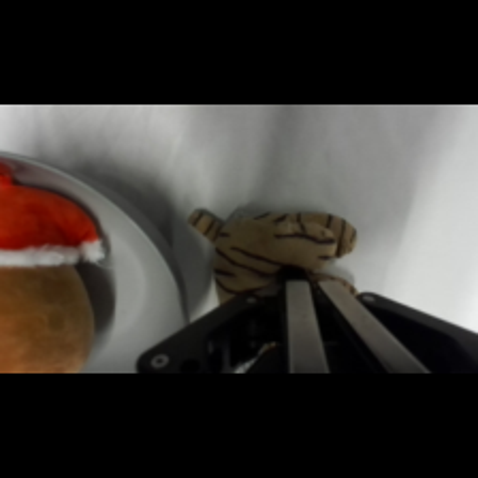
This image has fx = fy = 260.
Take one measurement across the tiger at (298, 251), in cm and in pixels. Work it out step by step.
Real size ≈ 9.0 cm
Endpoints: (213, 255), (352, 249)
Apparent size = √((352 - 213)² + (255 - 249)²) = 139 px
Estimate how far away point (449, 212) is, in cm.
17.8
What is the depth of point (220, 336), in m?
0.096
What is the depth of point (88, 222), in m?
0.164
